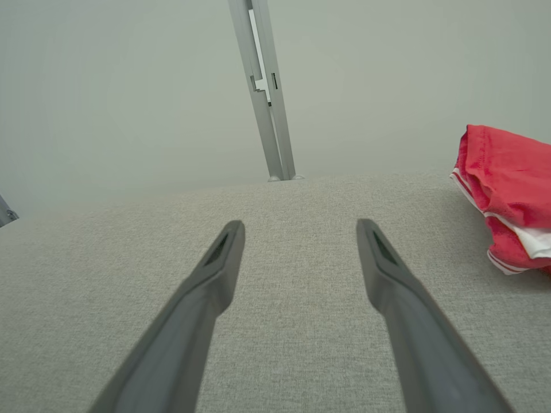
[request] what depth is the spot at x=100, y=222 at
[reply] About 447 mm.
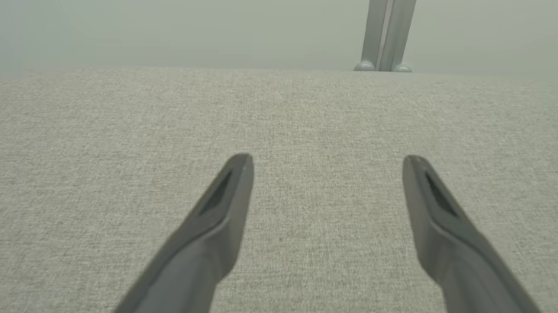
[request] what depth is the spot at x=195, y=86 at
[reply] About 332 mm.
